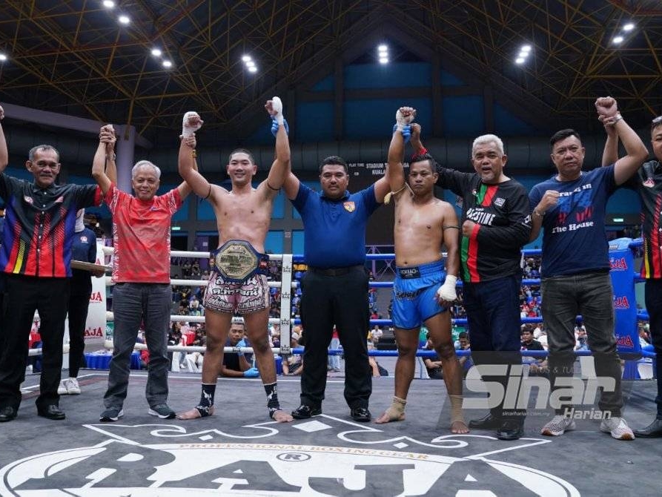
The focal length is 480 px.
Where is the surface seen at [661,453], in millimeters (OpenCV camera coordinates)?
(1420, 881, 2049)

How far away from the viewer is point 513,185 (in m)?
2.61

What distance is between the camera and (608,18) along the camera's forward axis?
10904mm

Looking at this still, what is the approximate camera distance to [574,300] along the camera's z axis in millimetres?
2505

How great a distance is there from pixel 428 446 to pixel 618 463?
756 millimetres

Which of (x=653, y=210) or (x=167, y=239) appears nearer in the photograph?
(x=653, y=210)

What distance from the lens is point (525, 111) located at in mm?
16152

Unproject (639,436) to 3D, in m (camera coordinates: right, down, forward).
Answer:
(1.51, 0.92, 2.34)

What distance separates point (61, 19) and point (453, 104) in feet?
38.6

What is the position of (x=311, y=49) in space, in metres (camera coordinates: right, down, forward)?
(-0.66, -6.90, 16.77)

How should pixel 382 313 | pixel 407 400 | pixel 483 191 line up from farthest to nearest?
pixel 382 313
pixel 407 400
pixel 483 191

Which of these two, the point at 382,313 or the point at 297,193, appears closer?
the point at 297,193

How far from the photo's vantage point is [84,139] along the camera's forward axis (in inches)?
643

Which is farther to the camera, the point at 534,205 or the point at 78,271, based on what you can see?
the point at 78,271

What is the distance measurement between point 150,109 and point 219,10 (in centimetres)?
444

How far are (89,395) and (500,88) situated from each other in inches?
634

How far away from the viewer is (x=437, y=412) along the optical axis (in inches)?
115

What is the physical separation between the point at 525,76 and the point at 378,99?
4748 mm

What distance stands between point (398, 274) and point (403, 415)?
79 centimetres

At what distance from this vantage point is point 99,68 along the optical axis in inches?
551

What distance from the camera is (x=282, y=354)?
181 inches

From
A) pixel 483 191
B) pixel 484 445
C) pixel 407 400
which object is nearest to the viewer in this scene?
pixel 484 445

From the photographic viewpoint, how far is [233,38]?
14775 millimetres
